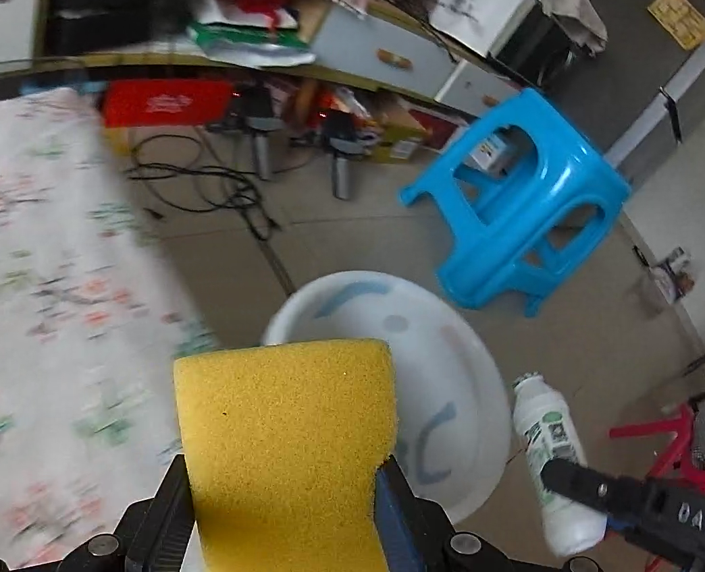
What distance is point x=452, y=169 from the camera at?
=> 97.9 cm.
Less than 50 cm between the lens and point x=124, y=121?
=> No.
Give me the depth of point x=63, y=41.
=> 47.0 cm.
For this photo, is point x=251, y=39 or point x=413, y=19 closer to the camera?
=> Point x=251, y=39.
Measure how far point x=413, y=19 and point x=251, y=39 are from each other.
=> 42.9 cm.
